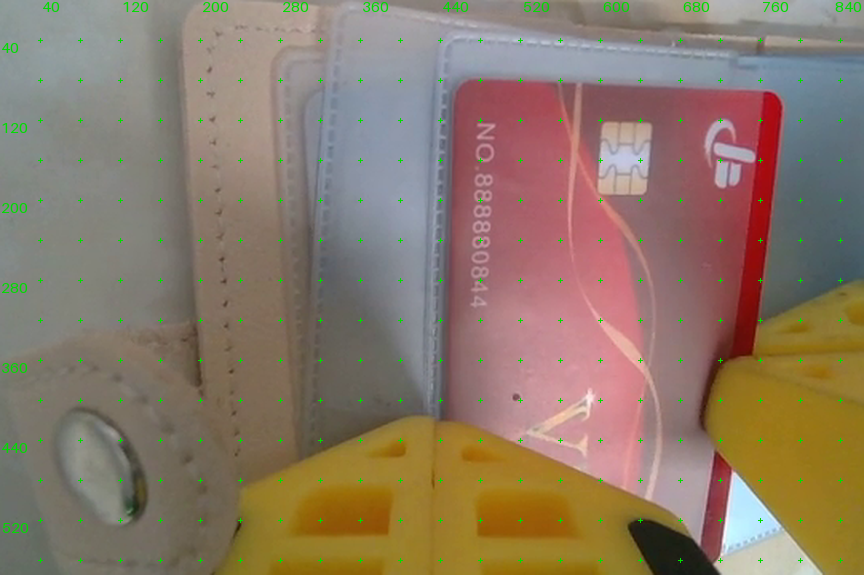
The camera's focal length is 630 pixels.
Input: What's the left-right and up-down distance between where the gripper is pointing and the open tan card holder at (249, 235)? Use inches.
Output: left by 1.0, then up by 1.3
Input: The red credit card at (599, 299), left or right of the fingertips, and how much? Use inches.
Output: right by 1.0
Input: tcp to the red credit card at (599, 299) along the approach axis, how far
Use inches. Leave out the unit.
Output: 0.6
